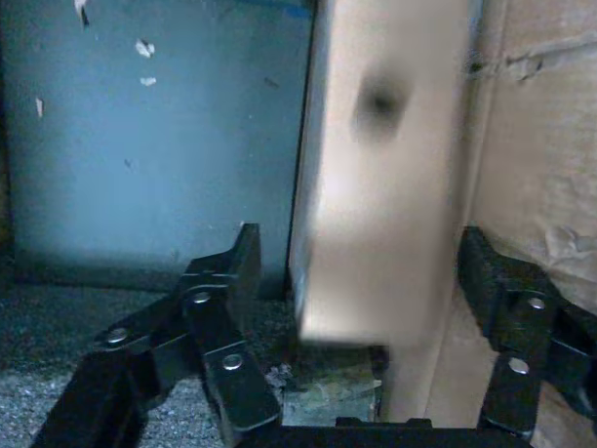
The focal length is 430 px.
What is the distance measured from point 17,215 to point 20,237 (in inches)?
0.59

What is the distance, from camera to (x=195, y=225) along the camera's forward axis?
0.29 meters

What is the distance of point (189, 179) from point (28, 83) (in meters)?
0.11

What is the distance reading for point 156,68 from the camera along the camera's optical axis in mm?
268

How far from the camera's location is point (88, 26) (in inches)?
10.25

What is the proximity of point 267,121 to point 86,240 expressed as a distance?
14.4cm

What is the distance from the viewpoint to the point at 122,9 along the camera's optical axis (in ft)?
0.85

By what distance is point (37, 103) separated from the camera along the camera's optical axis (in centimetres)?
27.1

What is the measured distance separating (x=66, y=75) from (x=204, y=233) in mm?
125

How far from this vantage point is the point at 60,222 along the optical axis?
0.29 m

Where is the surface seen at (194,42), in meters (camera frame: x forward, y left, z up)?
(0.263, 0.062, 0.110)

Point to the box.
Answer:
[379,163]

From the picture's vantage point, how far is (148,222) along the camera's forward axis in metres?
0.29

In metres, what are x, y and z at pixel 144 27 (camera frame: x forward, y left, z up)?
(0.261, 0.091, 0.117)

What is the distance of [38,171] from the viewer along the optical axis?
0.28 meters
